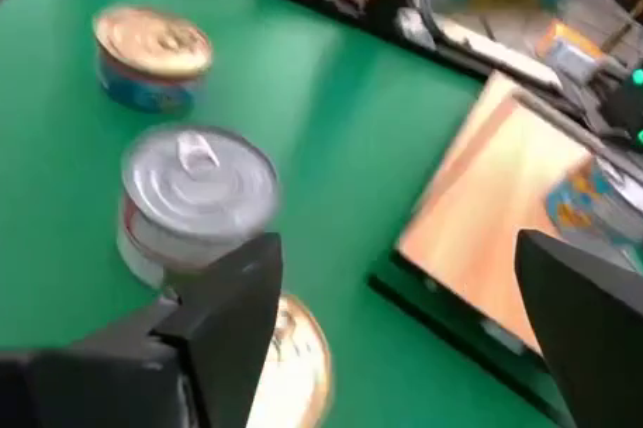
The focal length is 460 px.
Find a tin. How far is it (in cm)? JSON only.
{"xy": [200, 202], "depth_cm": 24.9}
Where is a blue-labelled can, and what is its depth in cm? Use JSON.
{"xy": [600, 204], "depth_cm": 38.0}
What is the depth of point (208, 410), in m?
0.066
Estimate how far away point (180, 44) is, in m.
0.374
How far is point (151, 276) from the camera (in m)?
0.261
